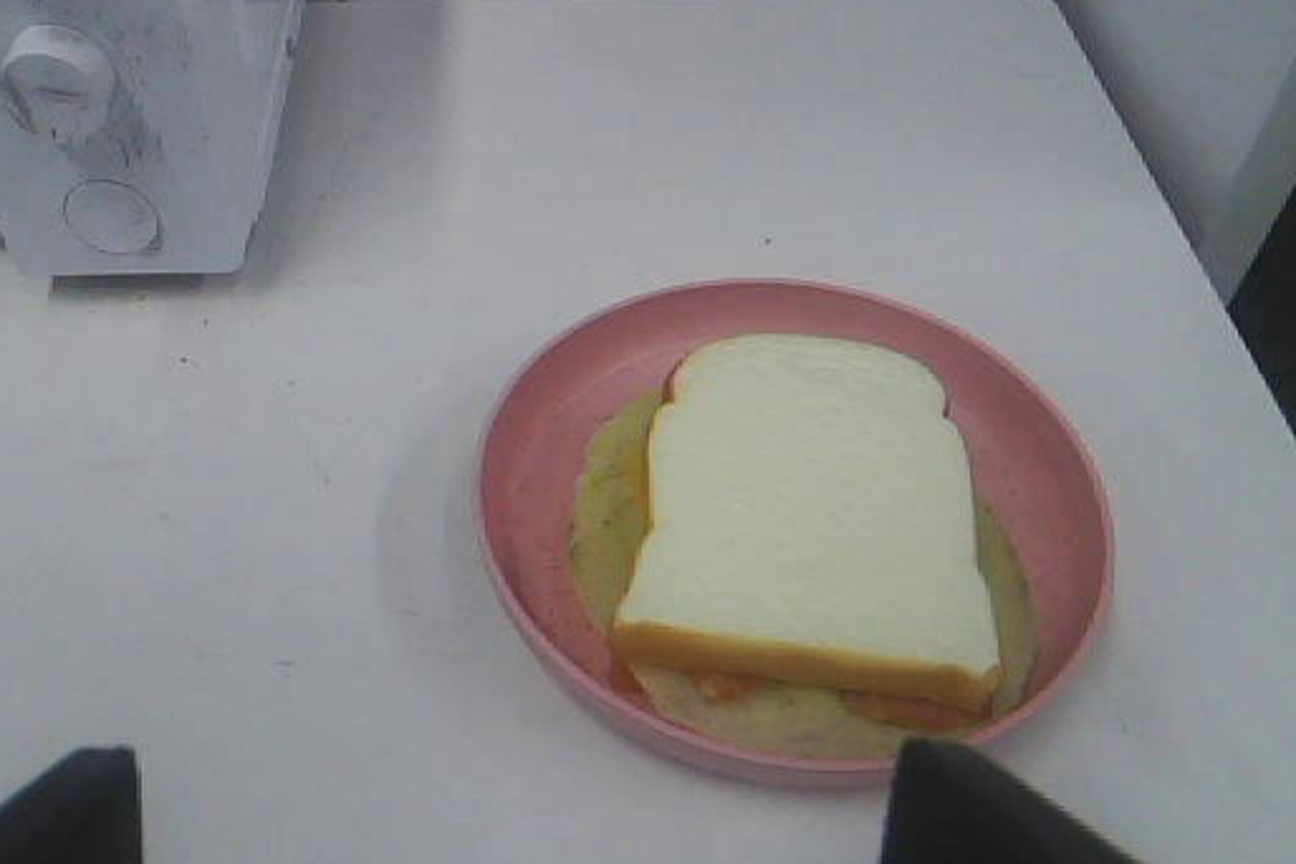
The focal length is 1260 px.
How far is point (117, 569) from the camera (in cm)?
44.2
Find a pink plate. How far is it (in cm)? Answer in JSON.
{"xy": [1037, 481], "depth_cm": 43.3}
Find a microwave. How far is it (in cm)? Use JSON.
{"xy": [72, 99], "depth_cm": 44.2}
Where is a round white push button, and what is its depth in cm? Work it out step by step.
Position in the image: (112, 216)
Opposite edges: (64, 217), (157, 217)
Apparent size = 157 − 64 = 93 px
Real size ≈ 3.7 cm
Distance from the camera = focal length × real size ÷ apparent size = 1260 × 3.7 ÷ 93 = 50.1 cm
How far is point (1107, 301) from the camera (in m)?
0.523
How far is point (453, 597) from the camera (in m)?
0.430
